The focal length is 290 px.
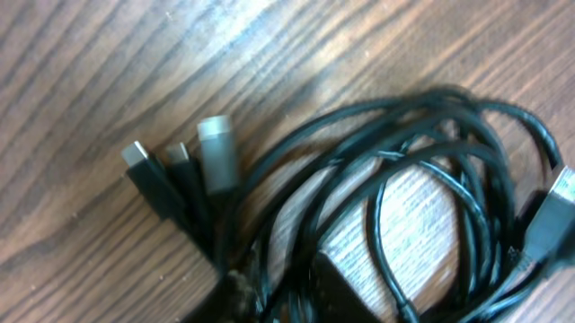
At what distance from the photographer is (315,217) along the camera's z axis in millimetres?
125

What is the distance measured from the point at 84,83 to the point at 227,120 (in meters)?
0.05

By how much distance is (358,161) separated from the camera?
4.75 inches

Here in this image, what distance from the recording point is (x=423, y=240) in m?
0.14

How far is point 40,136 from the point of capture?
0.11 m

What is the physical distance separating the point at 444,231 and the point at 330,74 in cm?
9.3

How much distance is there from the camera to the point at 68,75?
4.11 inches

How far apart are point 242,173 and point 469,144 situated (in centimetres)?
9.7

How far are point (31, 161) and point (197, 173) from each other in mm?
61

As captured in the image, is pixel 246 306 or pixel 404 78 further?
pixel 404 78

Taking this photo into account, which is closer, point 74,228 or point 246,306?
point 246,306

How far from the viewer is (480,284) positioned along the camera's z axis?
0.459ft

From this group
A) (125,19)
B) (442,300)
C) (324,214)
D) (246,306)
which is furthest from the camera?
(442,300)

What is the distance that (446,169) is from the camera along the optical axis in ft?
0.43

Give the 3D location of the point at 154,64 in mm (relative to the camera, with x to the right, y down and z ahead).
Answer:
(-50, -36, 108)

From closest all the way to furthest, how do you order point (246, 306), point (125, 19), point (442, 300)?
point (246, 306) < point (125, 19) < point (442, 300)

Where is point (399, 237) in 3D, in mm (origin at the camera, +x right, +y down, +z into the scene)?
(52, 36, 137)

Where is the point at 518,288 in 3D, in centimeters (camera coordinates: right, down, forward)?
(11.1, 6.1, 13.9)

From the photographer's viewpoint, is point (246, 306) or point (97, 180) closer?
point (246, 306)

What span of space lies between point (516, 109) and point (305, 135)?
0.322 ft

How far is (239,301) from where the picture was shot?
2.66 inches

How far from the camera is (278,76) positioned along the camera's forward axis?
0.12 meters
